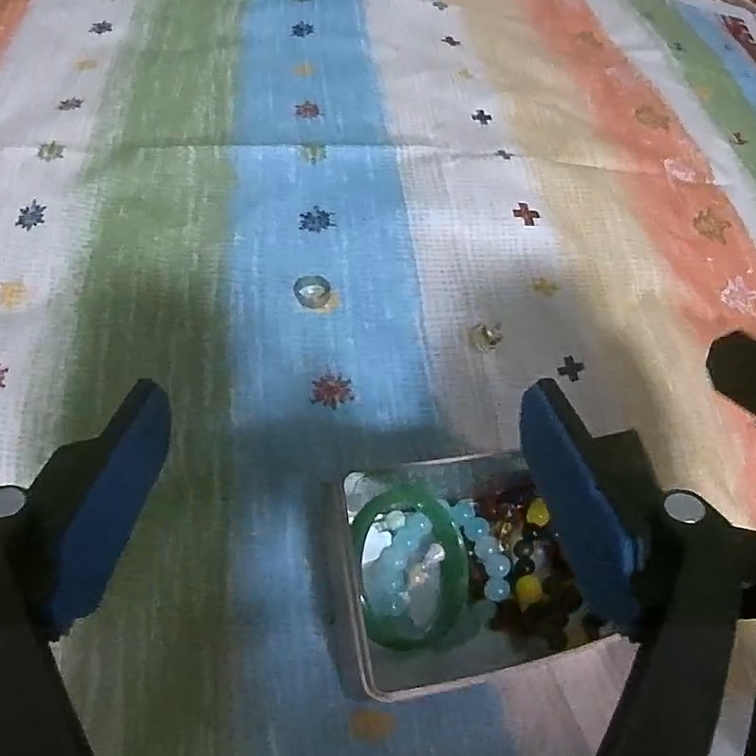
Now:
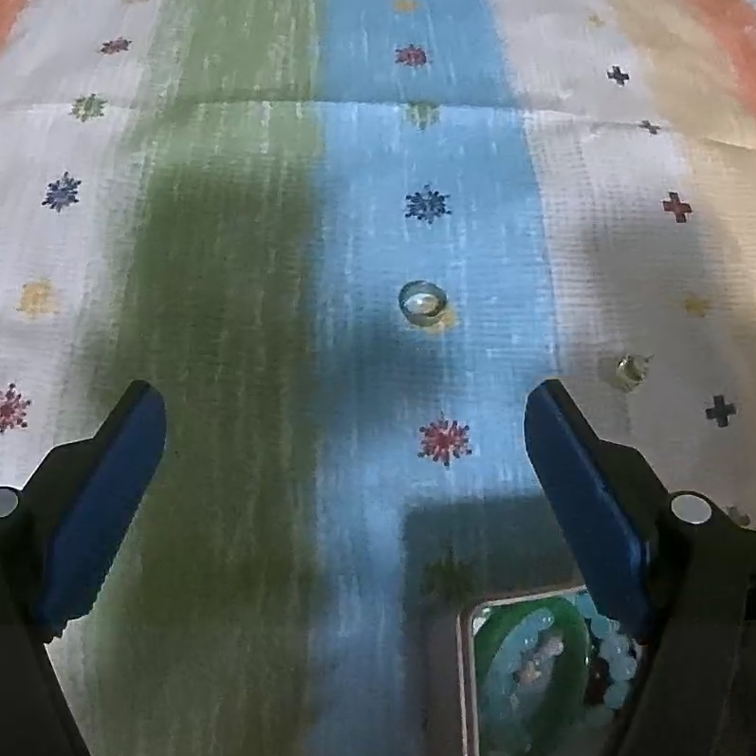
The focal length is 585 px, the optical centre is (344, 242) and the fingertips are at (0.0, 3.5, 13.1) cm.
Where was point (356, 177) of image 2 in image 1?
[261, 201]
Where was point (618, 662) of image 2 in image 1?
[491, 561]
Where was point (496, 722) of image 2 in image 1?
[392, 613]
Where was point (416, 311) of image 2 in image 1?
[307, 297]
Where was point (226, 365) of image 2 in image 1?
[162, 334]
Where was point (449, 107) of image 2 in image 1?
[335, 147]
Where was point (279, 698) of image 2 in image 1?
[207, 594]
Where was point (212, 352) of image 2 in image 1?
[151, 325]
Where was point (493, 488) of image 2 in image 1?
[374, 425]
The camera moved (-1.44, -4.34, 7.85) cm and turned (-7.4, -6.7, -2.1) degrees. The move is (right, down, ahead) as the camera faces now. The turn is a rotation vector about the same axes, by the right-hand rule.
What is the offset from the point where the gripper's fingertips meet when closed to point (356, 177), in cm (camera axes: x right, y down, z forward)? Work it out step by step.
In image 1: (261, 201)
Lens distortion: small
With the camera's turn undone = (261, 201) rotated by (7.4, 6.7, 2.1) degrees = (332, 123)
Shift in y = 123 - 177 = -54 px
Pixels from centre = 123 - 242 = -119 px
Depth = (focal length * move down - pixels from centre * move ahead) / shift = (585 * (-4.34) - (-119) * 7.85) / (-54) = (-2538.9 - (-934.15)) / (-54) = -1604.75 / (-54) = 29.7 cm
Right of the camera = (x - centre x) * depth / focal length = (356 - 344) * 29.7 / 585 = 0.6 cm
Down from the camera = (y - centre y) * depth / focal length = (177 - 242) * 29.7 / 585 = -3.3 cm
From the fingertips = (right, down, depth) - fingertips = (0.6, -3.3, 29.7) - (0.0, 3.5, 13.1) = (0.6, -6.8, 16.6) cm
Would closing now pinch that exact spot? no
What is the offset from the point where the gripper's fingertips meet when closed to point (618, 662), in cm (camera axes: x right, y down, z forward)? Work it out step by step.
In image 1: (491, 561)
Lens distortion: too large to triangulate
Depth by eye: about 16.2 cm
Right of the camera: about 10.5 cm
Down from the camera: about 16.1 cm
From the fingertips = (right, down, depth) - fingertips = (10.5, 16.1, 16.2) - (0.0, 3.5, 13.1) = (10.5, 12.6, 3.1) cm
Would closing now pinch that exact spot? no
